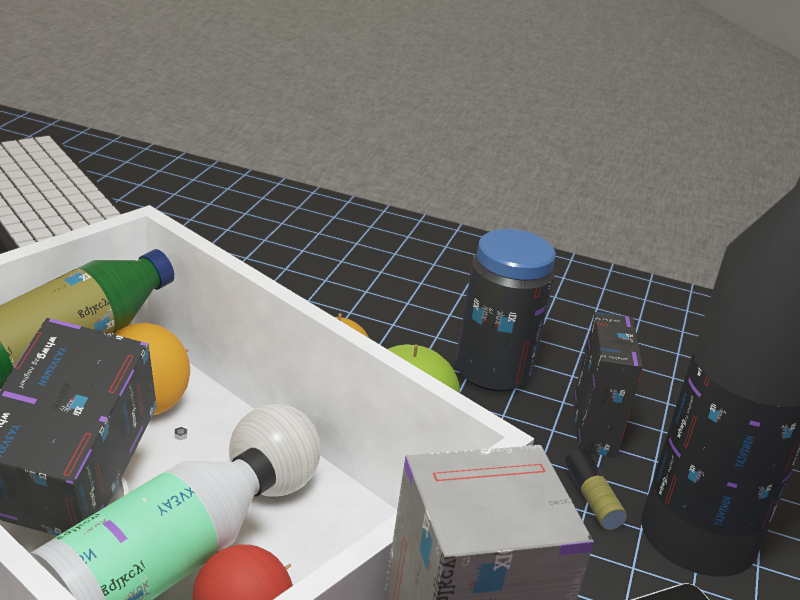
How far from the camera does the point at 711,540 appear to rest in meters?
0.746

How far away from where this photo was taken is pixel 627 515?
808mm

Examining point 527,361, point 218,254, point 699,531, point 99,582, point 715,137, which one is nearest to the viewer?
point 99,582

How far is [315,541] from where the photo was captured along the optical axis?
2.437ft

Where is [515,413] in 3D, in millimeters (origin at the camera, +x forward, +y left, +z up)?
(901, -98, -97)

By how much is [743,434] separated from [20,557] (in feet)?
1.480

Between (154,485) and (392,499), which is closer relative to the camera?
(154,485)

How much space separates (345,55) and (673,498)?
2981mm

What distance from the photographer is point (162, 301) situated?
2.953 ft

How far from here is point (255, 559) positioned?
0.638 metres

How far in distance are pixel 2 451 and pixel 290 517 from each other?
21.3cm

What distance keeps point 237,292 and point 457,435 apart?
0.223 meters

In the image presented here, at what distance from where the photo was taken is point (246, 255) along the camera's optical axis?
107.5 centimetres

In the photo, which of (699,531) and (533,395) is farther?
(533,395)

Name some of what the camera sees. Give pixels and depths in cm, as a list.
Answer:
- battery (595,489): 80.0 cm

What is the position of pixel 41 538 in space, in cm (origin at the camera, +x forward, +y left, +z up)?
(71.1, 24.1, -16.0)

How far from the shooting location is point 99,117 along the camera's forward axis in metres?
2.888

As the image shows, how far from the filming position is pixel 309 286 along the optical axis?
40.87 inches
